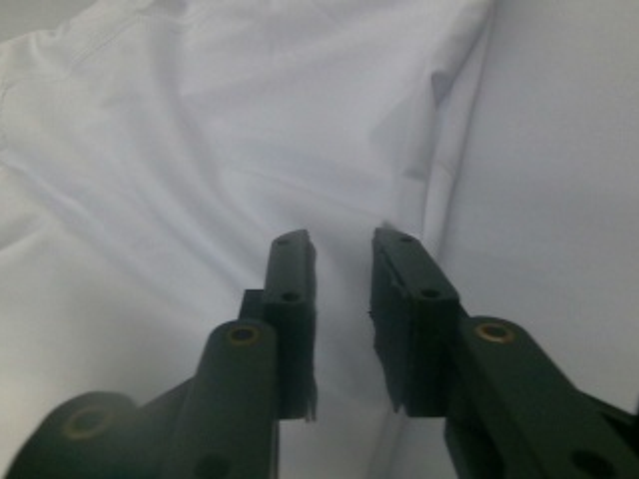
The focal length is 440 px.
> Compute the depth of point (464,242) in camera coordinates.
15 centimeters
> Compute the depth of the cloth at pixel (128,180) in camera coordinates.
17 centimeters
> Compute the depth of point (108,74) in camera coordinates.
19 centimeters
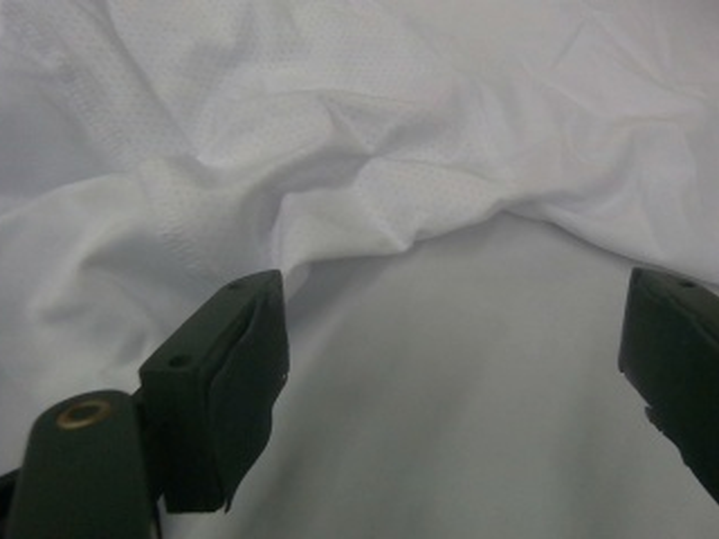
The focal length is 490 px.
> Compute the depth of point (331,315) in camera coordinates.
14 centimeters
> Compute the depth of the shorts at pixel (380,169) in camera coordinates.
16 centimeters
> Compute the depth of point (55,416) in camera coordinates.
7 centimeters
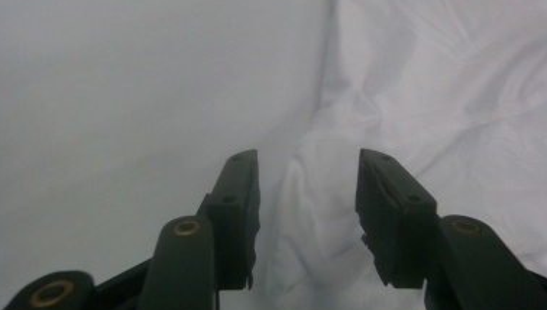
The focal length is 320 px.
> Compute the depth of the garment at pixel (440,91) in camera coordinates.
18 centimeters
> Compute the depth of point (324,190) in camera coordinates.
15 centimeters
> Compute the depth of point (80,9) in camera coordinates.
16 centimeters
